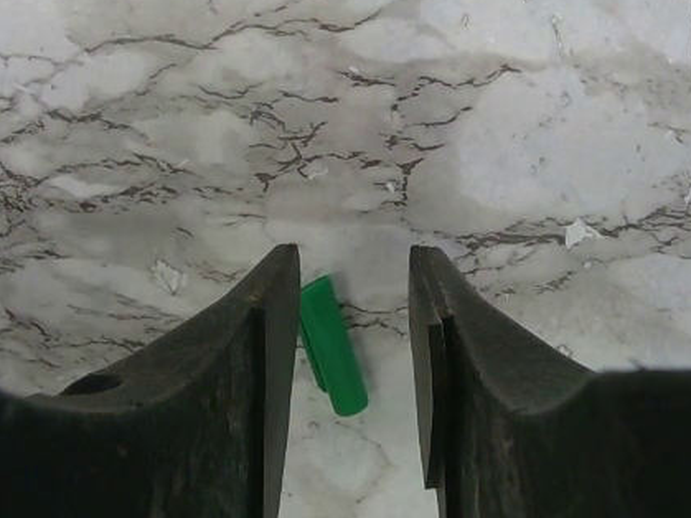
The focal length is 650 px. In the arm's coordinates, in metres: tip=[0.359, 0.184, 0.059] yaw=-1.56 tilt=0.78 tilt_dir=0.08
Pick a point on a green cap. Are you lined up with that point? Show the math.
Green cap: pixel (332, 365)
Where the gripper would land if lowered vertically: (367, 225)
Error right in the image ~ -0.009 m
Error up in the image ~ -0.040 m
Image right, in the arm's axes = (cos(yaw), sin(yaw)) = (cos(-1.56), sin(-1.56)) = (0.011, -1.000)
Image up, in the arm's axes = (-sin(yaw), cos(yaw)) = (1.000, 0.011)
Move = error right * image right + error up * image up = -0.009 * (0.011, -1.000) + (-0.040) * (1.000, 0.011) = (-0.040, 0.009) m
Target = tip + move = (0.359, 0.184) + (-0.040, 0.009) = (0.319, 0.193) m
Distance to move = sqrt((-0.040)**2 + 0.009**2) = 0.041 m
Lined up (within 0.02 m)? 0.041 >= 0.02, so no
